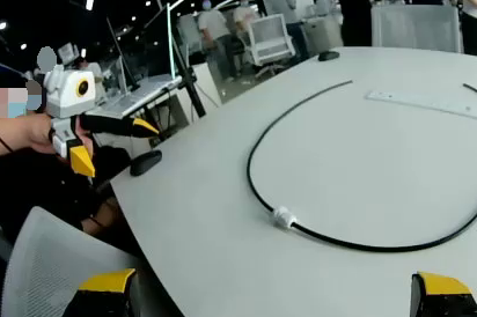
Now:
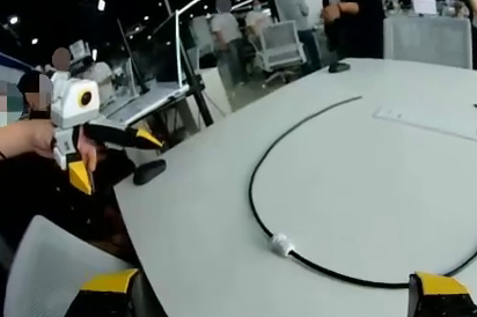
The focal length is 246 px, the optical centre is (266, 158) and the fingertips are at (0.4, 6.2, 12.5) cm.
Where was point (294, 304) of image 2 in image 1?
[299, 274]
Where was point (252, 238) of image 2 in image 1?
[253, 214]
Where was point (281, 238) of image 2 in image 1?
[283, 212]
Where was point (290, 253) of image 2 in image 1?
[292, 225]
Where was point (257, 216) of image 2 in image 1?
[257, 194]
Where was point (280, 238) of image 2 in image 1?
[282, 212]
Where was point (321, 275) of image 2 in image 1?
[324, 245]
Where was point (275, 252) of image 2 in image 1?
[277, 225]
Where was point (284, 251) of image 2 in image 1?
[286, 224]
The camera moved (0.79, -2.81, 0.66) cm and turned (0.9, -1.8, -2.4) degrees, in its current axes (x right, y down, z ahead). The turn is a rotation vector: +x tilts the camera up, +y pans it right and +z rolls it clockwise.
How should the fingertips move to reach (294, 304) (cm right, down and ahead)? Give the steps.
In image 1: (299, 274)
Lens distortion: too large to triangulate
Depth by eye ≈ 23.3 cm
Right of the camera ≈ 3.1 cm
Down from the camera ≈ 16.0 cm
Offset = (right, down, depth) − fingertips = (3.1, 16.0, 23.3) − (0.4, 6.2, 12.5) = (2.7, 9.8, 10.8) cm
Would the fingertips close on that exact spot? no
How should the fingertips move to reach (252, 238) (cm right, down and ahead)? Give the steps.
In image 1: (253, 214)
Lens distortion: too large to triangulate
Depth by eye ≈ 33.4 cm
Right of the camera ≈ -1.8 cm
Down from the camera ≈ 11.4 cm
Offset = (right, down, depth) − fingertips = (-1.8, 11.4, 33.4) − (0.4, 6.2, 12.5) = (-2.2, 5.2, 20.9) cm
Would the fingertips close on that exact spot? no
